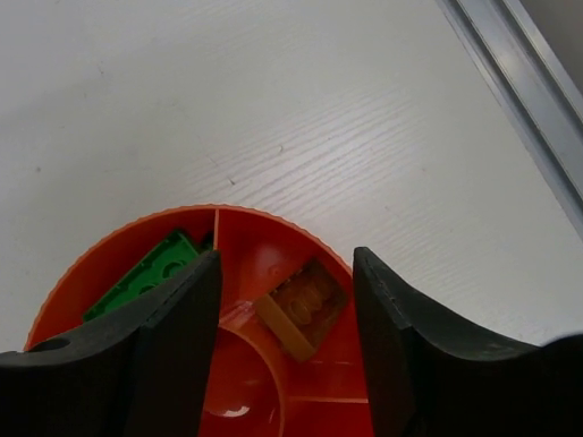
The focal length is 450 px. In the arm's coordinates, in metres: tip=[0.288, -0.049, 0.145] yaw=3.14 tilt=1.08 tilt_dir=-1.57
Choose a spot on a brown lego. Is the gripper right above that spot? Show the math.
Brown lego: at (302, 309)
Spot straight below the gripper: (293, 267)
Offset right in the picture ≈ 0.004 m
Offset up in the picture ≈ -0.018 m
Picture right, in the arm's axes = (cos(yaw), sin(yaw)) = (cos(3.14), sin(3.14)) = (-1.000, 0.002)
Picture up, in the arm's axes = (-sin(yaw), cos(yaw)) = (-0.002, -1.000)
Move = offset right × picture right + offset up × picture up = 0.004 × (-1.000, 0.002) + (-0.018) × (-0.002, -1.000) = (-0.004, 0.018) m
New position = tip + move = (0.288, -0.049) + (-0.004, 0.018) = (0.284, -0.031) m
Length of the move = √((-0.004)² + 0.018²) = 0.018 m
Lined up (within 0.02 m)? 0.018 < 0.02, so yes
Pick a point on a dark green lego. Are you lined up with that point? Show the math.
Dark green lego: at (168, 258)
Spot straight below the gripper: (293, 267)
Offset right in the picture ≈ -0.058 m
Offset up in the picture ≈ 0.006 m
Picture right, in the arm's axes = (cos(yaw), sin(yaw)) = (cos(3.14), sin(3.14)) = (-1.000, 0.002)
Picture up, in the arm's axes = (-sin(yaw), cos(yaw)) = (-0.002, -1.000)
Move = offset right × picture right + offset up × picture up = -0.058 × (-1.000, 0.002) + 0.006 × (-0.002, -1.000) = (0.058, -0.006) m
New position = tip + move = (0.288, -0.049) + (0.058, -0.006) = (0.346, -0.055) m
Length of the move = √(0.058² + (-0.006)²) = 0.058 m
Lined up (within 0.02 m)? 0.058 ≥ 0.02, so no
